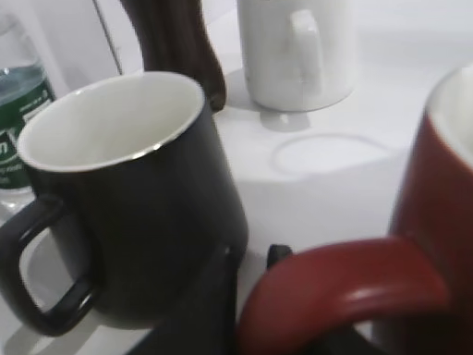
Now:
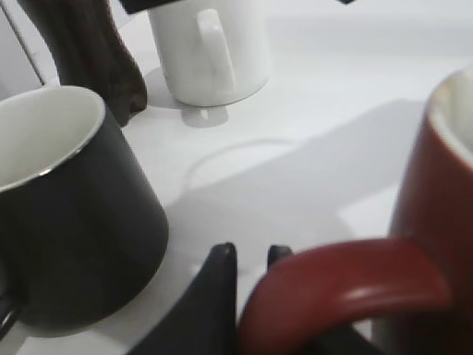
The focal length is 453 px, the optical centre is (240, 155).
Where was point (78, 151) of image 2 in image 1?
[174, 137]
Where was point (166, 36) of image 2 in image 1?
[255, 35]
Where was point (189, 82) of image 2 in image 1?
[272, 85]
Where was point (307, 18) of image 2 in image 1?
[395, 31]
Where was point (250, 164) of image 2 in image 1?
[334, 173]
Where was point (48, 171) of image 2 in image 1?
[142, 155]
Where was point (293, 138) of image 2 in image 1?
[382, 150]
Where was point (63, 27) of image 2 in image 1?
[155, 19]
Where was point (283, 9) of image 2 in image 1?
[369, 20]
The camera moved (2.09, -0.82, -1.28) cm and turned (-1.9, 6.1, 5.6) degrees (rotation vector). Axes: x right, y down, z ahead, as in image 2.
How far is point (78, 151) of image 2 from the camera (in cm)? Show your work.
In image 1: (174, 137)
Lens distortion: small
With the camera's turn undone = (174, 137) rotated by (1.9, -6.1, -5.6) degrees = (121, 130)
Shift in x = 121 - 78 = 43 px
Pixels from centre = 121 - 240 = -119 px
Depth = (focal length * move right - pixels from centre * move ahead) / shift = (453 * 2.09 - (-119) * (-1.28)) / 43 = (946.77 - 152.32) / 43 = 794.45 / 43 = 18.5 cm
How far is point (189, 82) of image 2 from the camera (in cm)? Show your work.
In image 1: (272, 85)
Lens distortion: small
With the camera's turn undone = (272, 85) rotated by (1.9, -6.1, -5.6) degrees = (216, 69)
Shift in x = 216 - 189 = 27 px
Pixels from centre = 216 - 240 = -24 px
Depth = (focal length * move right - pixels from centre * move ahead) / shift = (453 * 2.09 - (-24) * (-1.28)) / 27 = (946.77 - 30.72) / 27 = 916.05 / 27 = 33.9 cm
